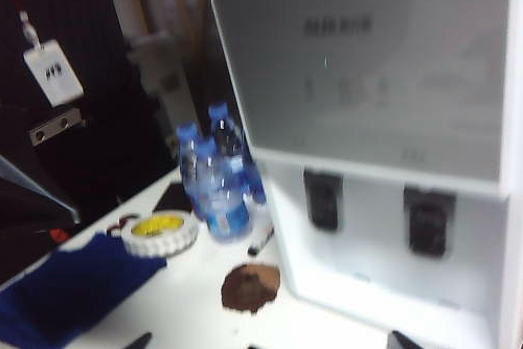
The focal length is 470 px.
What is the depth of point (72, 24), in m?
0.982
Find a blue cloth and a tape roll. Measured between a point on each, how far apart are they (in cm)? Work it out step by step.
Blue cloth: at (42, 311), depth ≈ 66.4 cm
Tape roll: at (163, 235), depth ≈ 70.3 cm
Offset in the image plane ≈ 19.1 cm
Depth offset = 70.3 − 66.4 = 3.9 cm
Total distance = √(offset in the image plane² + depth offset²) = √(19.1² + 3.9²) = 19.5 cm
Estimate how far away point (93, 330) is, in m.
0.628
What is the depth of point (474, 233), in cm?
40.0
